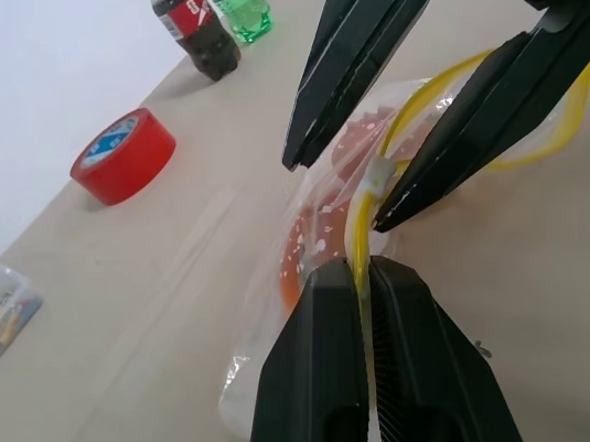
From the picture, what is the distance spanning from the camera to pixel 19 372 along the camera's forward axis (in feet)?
1.110

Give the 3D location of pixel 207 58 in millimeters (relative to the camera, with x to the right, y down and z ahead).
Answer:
(-105, -196, 538)

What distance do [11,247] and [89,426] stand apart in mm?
395

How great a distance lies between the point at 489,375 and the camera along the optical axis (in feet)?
0.208

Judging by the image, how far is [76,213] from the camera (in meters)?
0.516

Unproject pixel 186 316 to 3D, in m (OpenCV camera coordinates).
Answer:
(-0.066, 0.059, 0.267)

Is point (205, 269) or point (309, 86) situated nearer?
point (309, 86)

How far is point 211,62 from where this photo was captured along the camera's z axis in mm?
541

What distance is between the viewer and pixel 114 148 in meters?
0.459

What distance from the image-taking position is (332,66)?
0.290ft

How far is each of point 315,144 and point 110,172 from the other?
0.402 m

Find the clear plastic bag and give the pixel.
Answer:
(326, 233)

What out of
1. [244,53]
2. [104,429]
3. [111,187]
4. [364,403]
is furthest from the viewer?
[244,53]

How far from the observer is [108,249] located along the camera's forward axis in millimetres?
402

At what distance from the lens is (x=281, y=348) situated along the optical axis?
0.070 m

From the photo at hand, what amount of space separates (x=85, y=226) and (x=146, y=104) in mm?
262

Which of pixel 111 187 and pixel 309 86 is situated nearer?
pixel 309 86

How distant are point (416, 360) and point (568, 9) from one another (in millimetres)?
88
